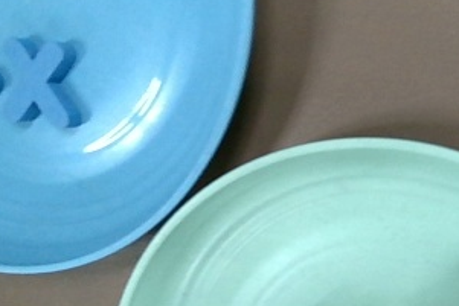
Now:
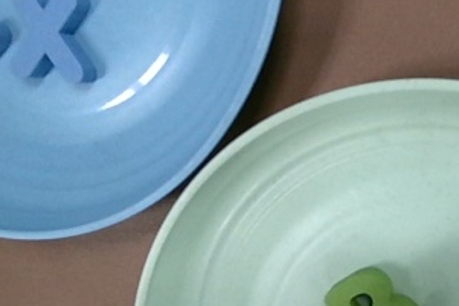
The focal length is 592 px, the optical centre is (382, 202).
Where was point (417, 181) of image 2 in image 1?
[374, 226]
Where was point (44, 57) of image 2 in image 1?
[33, 103]
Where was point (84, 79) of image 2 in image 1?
[69, 124]
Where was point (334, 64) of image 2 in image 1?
[300, 115]
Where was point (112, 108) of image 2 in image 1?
[94, 151]
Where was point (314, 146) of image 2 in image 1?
[280, 193]
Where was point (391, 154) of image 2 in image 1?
[350, 200]
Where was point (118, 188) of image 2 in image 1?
[99, 226]
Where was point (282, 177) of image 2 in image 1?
[251, 219]
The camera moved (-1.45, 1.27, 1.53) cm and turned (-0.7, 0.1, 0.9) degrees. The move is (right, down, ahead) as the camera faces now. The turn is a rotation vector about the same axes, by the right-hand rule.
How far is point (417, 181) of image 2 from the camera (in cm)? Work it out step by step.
Match in image 1: (374, 226)
Lens distortion: small
Corrected for the turn = (374, 226) rotated by (0.7, -0.1, -0.9) degrees = (373, 219)
Disparity in x = 373 - 417 = -44 px
Pixels from centre = 373 - 382 = -9 px
Depth = (focal length * move right - pixels from centre * move ahead) / disparity = (592 * (-1.45) - (-9) * 1.53) / (-44) = (-858.4 - (-13.77)) / (-44) = -844.63 / (-44) = 19.2 cm
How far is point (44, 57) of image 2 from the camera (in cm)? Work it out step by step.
Match in image 1: (33, 103)
Lens distortion: small
Corrected for the turn = (33, 103) rotated by (0.7, -0.1, -0.9) degrees = (29, 101)
Disparity in y = 101 - 57 = 44 px
Pixels from centre = 101 - 202 = -101 px
Depth = (focal length * move down - pixels from centre * move ahead) / disparity = (592 * 1.27 - (-101) * 1.53) / 44 = (751.84 - (-154.53)) / 44 = 906.37 / 44 = 20.6 cm
